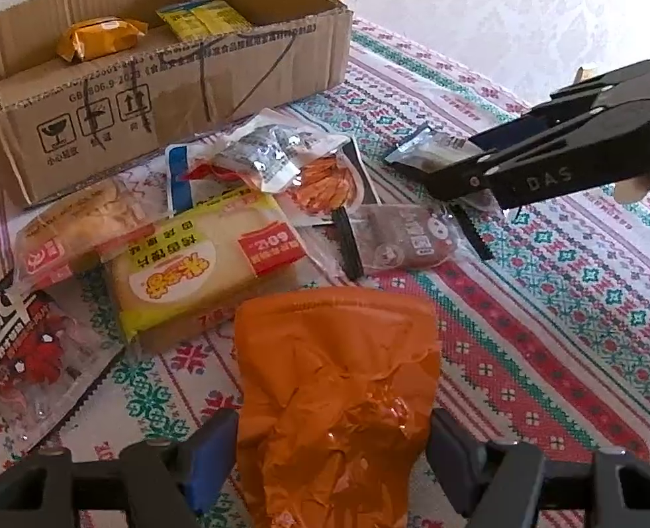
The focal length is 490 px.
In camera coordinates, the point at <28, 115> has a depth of 22.3 cm.
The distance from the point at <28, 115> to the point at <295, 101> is 19.5 cm.
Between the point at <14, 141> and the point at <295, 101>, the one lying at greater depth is the point at <295, 101>.
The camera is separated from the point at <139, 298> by 19.2 cm.
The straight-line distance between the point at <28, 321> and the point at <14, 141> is 11.0 cm.
